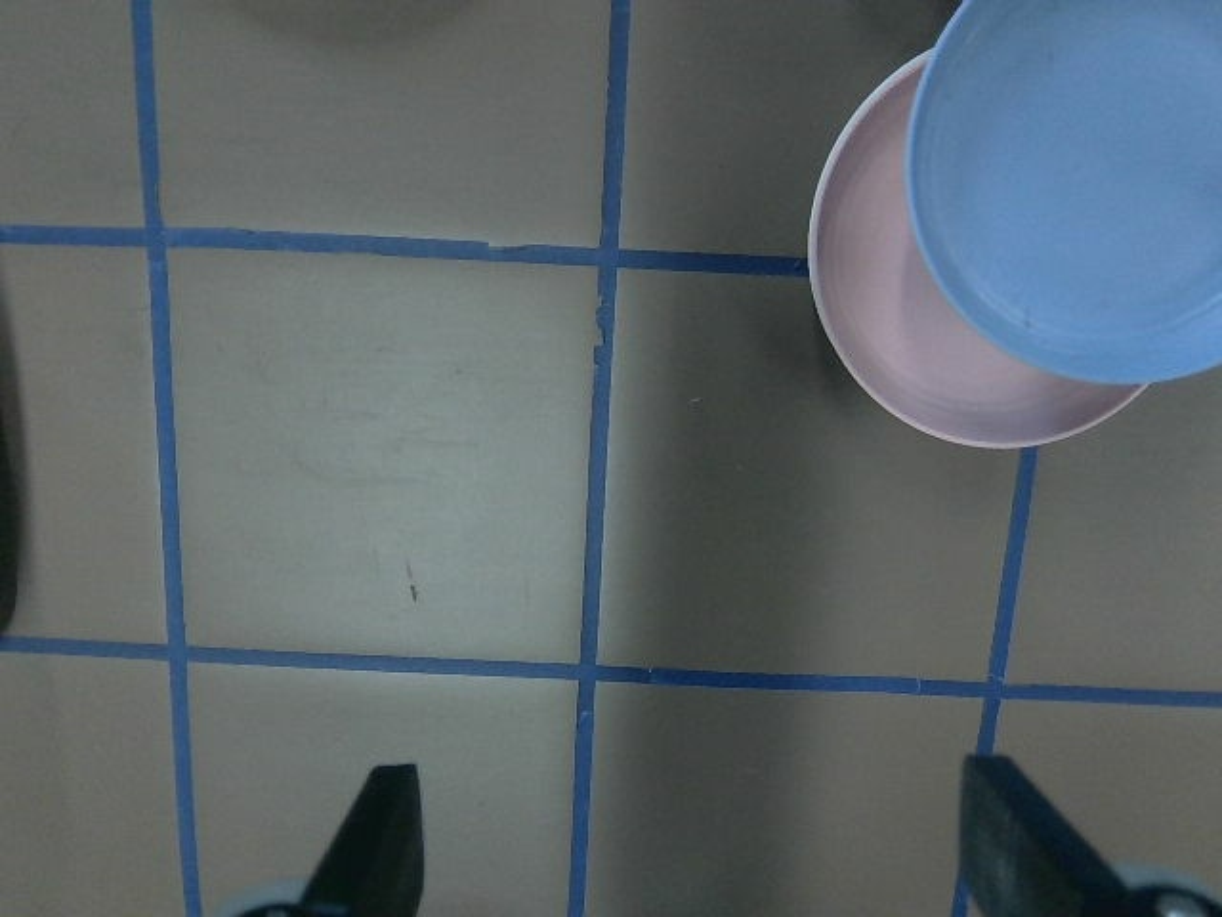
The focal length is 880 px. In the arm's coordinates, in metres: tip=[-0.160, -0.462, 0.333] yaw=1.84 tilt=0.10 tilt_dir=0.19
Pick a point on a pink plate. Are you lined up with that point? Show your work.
Pink plate: pixel (905, 344)
Going straight down, the gripper lands at: (643, 437)
Offset right in the picture ≈ 0.141 m
Offset up in the picture ≈ 0.052 m
Picture right, in the arm's axes = (cos(yaw), sin(yaw)) = (cos(1.84), sin(1.84)) = (-0.266, 0.964)
Picture up, in the arm's axes = (-sin(yaw), cos(yaw)) = (-0.964, -0.266)
Move = offset right × picture right + offset up × picture up = 0.141 × (-0.266, 0.964) + 0.052 × (-0.964, -0.266) = (-0.088, 0.122) m
New position = tip + move = (-0.160, -0.462) + (-0.088, 0.122) = (-0.248, -0.340) m
Length of the move = √((-0.088)² + 0.122²) = 0.150 m
Lined up (within 0.02 m)? 0.150 ≥ 0.02, so no
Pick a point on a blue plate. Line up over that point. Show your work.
Blue plate: pixel (1066, 134)
Going straight down, the gripper lands at: (643, 437)
Offset right in the picture ≈ 0.198 m
Offset up in the picture ≈ 0.153 m
Picture right, in the arm's axes = (cos(yaw), sin(yaw)) = (cos(1.84), sin(1.84)) = (-0.266, 0.964)
Picture up, in the arm's axes = (-sin(yaw), cos(yaw)) = (-0.964, -0.266)
Move = offset right × picture right + offset up × picture up = 0.198 × (-0.266, 0.964) + 0.153 × (-0.964, -0.266) = (-0.200, 0.150) m
New position = tip + move = (-0.160, -0.462) + (-0.200, 0.150) = (-0.360, -0.312) m
Length of the move = √((-0.200)² + 0.150²) = 0.250 m
Already lined up (within 0.02 m)? 0.250 ≥ 0.02, so no
